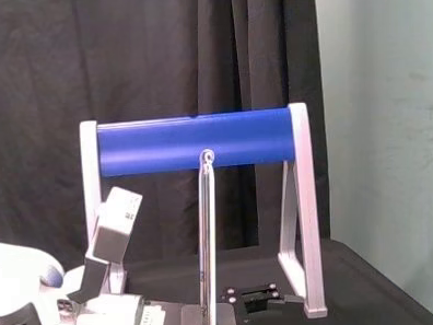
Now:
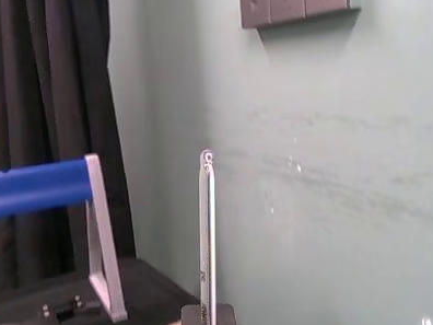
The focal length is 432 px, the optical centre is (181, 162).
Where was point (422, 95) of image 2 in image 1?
out of view
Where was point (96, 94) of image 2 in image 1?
[300, 38]
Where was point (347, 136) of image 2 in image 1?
out of view
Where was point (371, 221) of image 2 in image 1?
out of view
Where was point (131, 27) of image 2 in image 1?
out of view
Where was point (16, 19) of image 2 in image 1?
out of view
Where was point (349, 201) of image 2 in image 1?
out of view
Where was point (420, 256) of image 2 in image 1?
out of view
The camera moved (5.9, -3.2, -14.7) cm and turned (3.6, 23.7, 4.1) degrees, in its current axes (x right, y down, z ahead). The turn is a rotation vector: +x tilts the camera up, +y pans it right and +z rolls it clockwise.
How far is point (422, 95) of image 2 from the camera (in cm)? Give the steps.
Match in image 1: out of view, so can't triangulate
Depth by eye ≈ 64.1 cm
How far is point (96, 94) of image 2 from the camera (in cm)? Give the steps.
Match in image 1: (300, 38)
Lens distortion: small
Corrected for the turn = (300, 38) rotated by (-3.6, -23.7, -4.1) degrees = (110, 68)
Disparity in y = 68 - 94 = -26 px
Pixels from centre = 68 - 162 = -94 px
Depth = (focal length × move down - pixels from centre × move ahead) / disparity = (432 × (-3.2) - (-94) × (-14.7)) / (-26) = (-1382.4 - 1381.8) / (-26) = -2764.2 / (-26) = 106.3 cm
